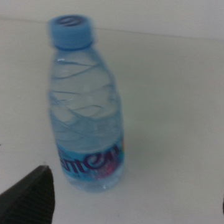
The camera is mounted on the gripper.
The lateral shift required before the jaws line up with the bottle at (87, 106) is 35mm to the left.
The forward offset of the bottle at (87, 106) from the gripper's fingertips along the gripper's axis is 105mm.
